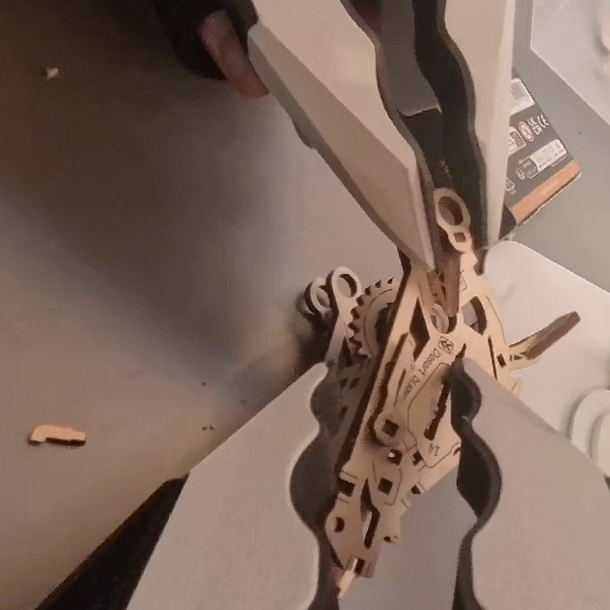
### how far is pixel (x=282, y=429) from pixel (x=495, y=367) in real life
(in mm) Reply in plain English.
Roughly 75 millimetres.

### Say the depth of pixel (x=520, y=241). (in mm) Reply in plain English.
About 288 millimetres from the camera.

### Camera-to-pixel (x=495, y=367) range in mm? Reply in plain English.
150 millimetres or so.

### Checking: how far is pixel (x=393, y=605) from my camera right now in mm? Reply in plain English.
156 millimetres.

